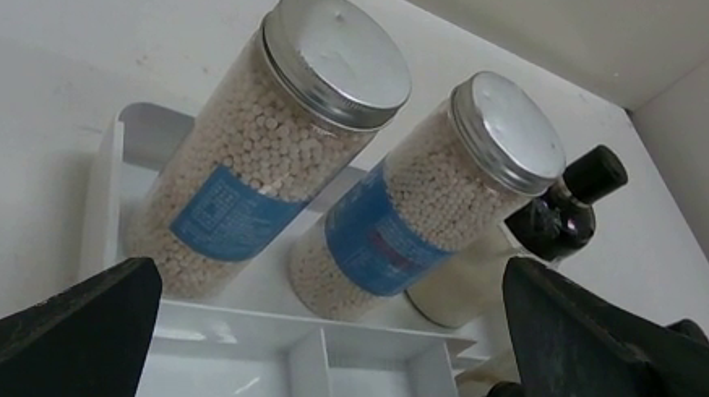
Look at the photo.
Prompt: Sighting down the gripper, is the round silver-lidded jar at (318, 80) within 2 centimetres of that line?
Response: yes

Prompt: How far ahead of the fingertips is the blue label at (372, 245), measured along the gripper's pointing direction? Roughly is fine. Use a full sentence.
Response: The along-axis distance from the fingertips to the blue label at (372, 245) works out to 10 centimetres.

Prompt: Could you tell me how far to the left or right the dark cap at (596, 175) is from the fingers? Roughly is fine. Use a full sentence.
Response: The TCP must translate sideways to align with the dark cap at (596, 175), by 13 centimetres to the right.

Prompt: Moving forward 6 centimetres along where it's aimed, does the hand stay short of the round silver-lidded jar at (318, 80)?
Response: yes

Prompt: Distance the end effector must still advance to draw even with the dark cap at (596, 175)? Roughly is fine. Use a full sentence.
Response: Moving straight along its axis, the tool tip reaches the level of the dark cap at (596, 175) after 14 centimetres.

Prompt: Check whether the end effector's approach axis comes within 5 centimetres of the blue label at (372, 245).
Response: no

